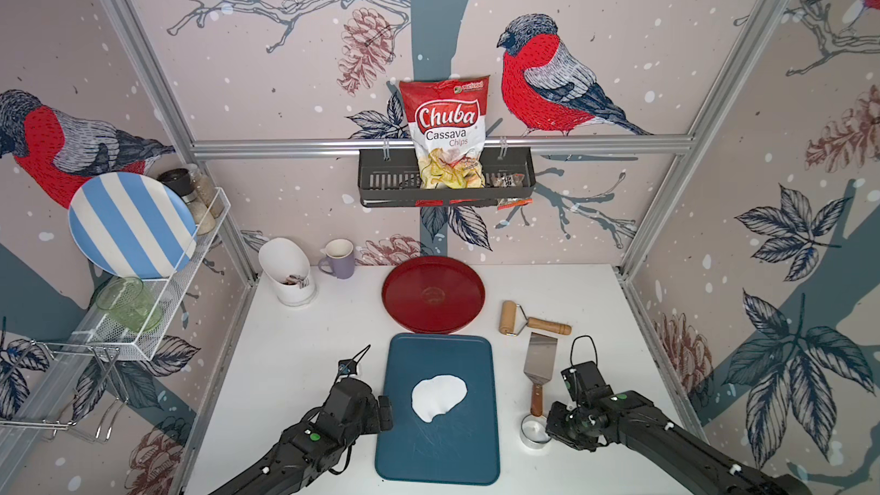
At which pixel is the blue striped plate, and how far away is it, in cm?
(136, 226), 74.8 cm
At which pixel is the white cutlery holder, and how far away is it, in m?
(286, 261), 1.099 m
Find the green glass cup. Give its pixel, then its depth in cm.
(126, 299), 71.9 cm
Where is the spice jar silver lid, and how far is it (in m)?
(205, 190), 0.869 m
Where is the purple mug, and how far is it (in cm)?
(339, 260), 116.4 cm
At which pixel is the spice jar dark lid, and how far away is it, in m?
(182, 181), 0.802 m
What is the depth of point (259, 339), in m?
1.09
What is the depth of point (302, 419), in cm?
65.6
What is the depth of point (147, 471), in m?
0.82
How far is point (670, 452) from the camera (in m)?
0.52
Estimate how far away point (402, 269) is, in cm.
125.5
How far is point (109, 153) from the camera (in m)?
0.74
